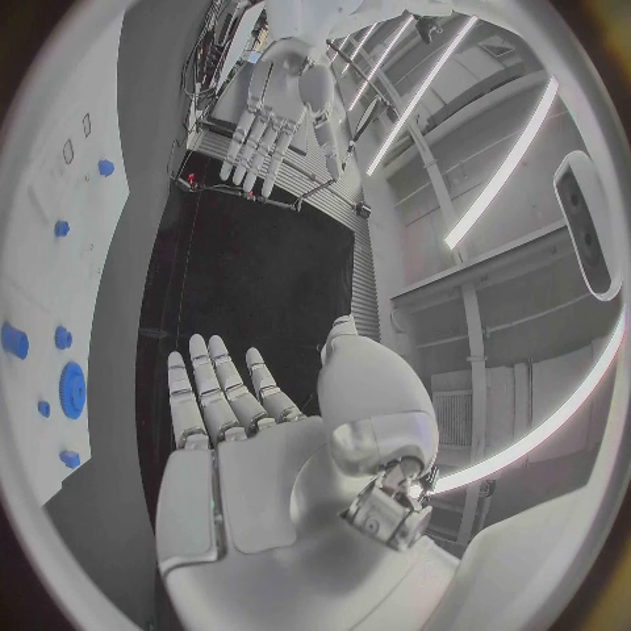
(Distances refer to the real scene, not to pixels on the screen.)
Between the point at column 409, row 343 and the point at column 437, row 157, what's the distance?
7.8 feet.
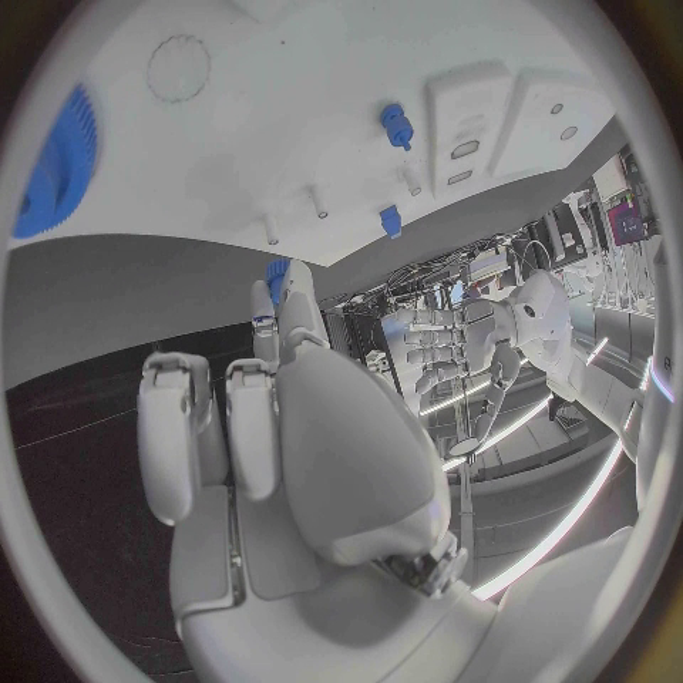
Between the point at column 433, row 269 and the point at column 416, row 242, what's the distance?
0.9 feet.
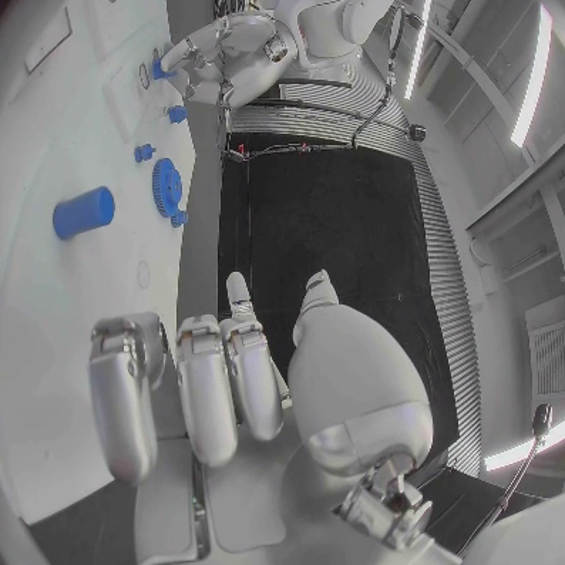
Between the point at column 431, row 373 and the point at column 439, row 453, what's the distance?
1.5 feet.
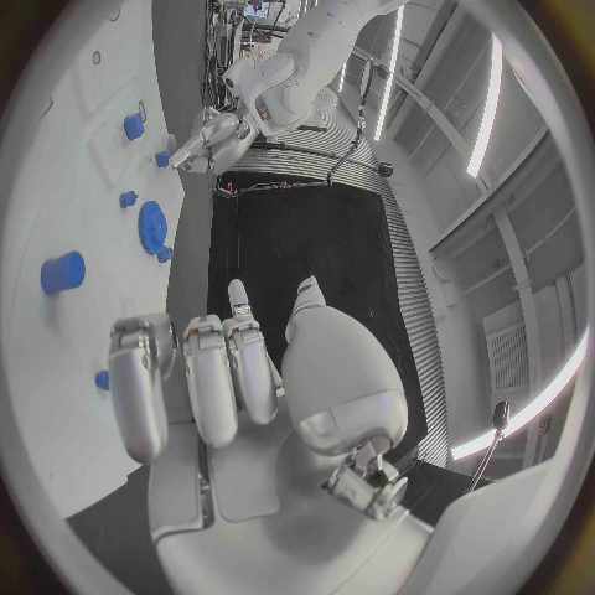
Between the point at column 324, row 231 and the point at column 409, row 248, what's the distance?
3.3 feet.
